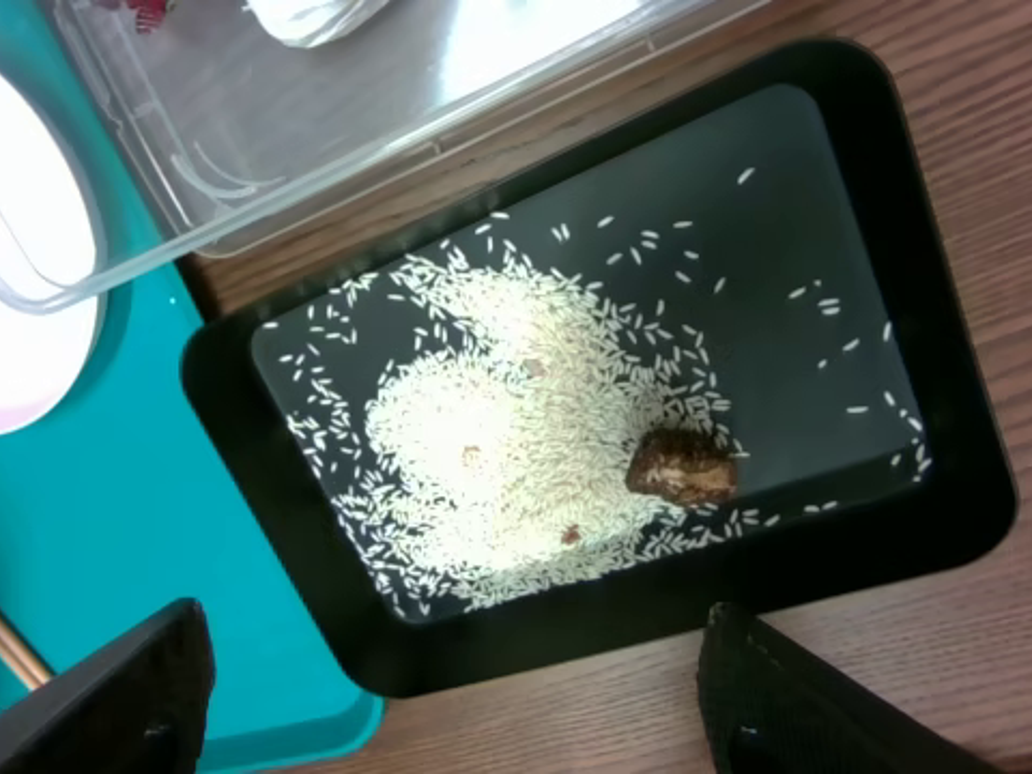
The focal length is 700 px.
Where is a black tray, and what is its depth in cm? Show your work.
Pixel: (904, 529)
Opposite edges: (244, 493), (950, 282)
Size in pixels = √((950 − 244)² + (493 − 282)²) = 737 px
Actual size ≈ 27.5 cm
Distance = focal length × actual size ÷ size in pixels = 700 × 27.5 ÷ 737 = 26.1 cm
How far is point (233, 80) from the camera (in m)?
0.281
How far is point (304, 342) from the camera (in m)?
0.310
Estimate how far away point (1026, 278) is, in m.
0.244
